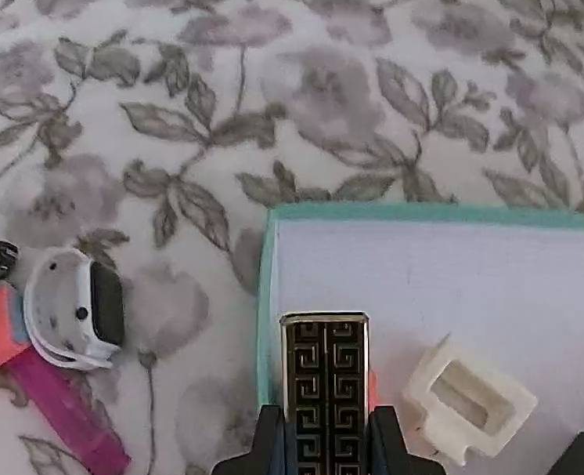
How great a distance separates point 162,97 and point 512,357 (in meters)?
0.243

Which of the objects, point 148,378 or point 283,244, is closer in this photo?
point 148,378

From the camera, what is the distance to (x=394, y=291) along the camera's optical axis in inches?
9.02

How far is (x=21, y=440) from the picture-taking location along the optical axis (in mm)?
197

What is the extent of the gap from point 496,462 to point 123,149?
257mm

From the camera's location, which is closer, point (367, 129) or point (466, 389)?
point (466, 389)

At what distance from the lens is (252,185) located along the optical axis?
0.826ft

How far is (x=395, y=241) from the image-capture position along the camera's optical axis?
23.8 cm

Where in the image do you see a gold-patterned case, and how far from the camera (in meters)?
[329, 450], 0.108 meters

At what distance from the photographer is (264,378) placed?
0.187 meters

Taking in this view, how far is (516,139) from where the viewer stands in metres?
0.275

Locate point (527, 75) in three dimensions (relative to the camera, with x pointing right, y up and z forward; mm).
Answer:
(162, 119, 298)

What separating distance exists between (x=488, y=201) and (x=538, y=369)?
98mm

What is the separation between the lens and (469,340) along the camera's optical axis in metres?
0.221

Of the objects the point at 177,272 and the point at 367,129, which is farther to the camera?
the point at 367,129

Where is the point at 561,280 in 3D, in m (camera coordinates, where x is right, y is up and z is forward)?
(0.148, -0.020, 0.235)

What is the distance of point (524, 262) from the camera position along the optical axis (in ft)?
0.778

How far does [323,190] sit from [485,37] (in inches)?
7.15
